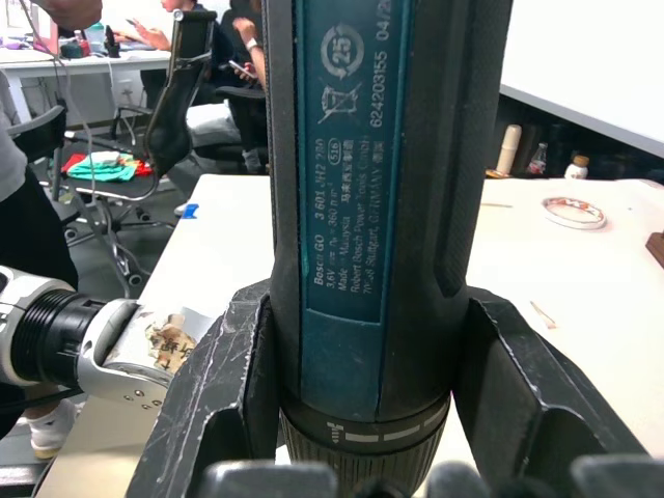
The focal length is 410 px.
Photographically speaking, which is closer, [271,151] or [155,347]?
[271,151]

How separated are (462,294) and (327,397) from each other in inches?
1.19

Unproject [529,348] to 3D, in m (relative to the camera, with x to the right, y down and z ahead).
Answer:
(0.031, 0.016, 0.064)

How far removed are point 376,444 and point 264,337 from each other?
1.18 inches

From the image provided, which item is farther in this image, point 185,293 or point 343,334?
point 185,293

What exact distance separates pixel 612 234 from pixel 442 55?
0.609m

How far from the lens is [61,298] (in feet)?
0.807

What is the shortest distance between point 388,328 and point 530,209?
1.999ft

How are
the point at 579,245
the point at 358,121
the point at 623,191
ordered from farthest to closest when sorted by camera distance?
the point at 623,191
the point at 579,245
the point at 358,121

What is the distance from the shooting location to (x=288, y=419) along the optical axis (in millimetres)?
82

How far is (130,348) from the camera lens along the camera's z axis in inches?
8.88

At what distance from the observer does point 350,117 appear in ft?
0.188

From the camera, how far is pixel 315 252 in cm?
6.4

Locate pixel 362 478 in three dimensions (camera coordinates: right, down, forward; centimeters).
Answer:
(0.6, 4.5, 7.7)

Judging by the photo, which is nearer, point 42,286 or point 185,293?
point 42,286

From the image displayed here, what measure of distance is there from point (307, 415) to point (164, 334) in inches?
6.93

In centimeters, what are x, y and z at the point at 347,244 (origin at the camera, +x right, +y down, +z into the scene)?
(0.2, 0.0, 6.2)

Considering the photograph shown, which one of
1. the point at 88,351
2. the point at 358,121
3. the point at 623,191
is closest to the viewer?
the point at 358,121

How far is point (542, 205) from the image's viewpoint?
1.998 feet

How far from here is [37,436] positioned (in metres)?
0.962

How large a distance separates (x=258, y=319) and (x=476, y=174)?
0.043 m

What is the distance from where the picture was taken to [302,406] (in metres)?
0.077

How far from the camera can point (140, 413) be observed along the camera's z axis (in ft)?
0.947
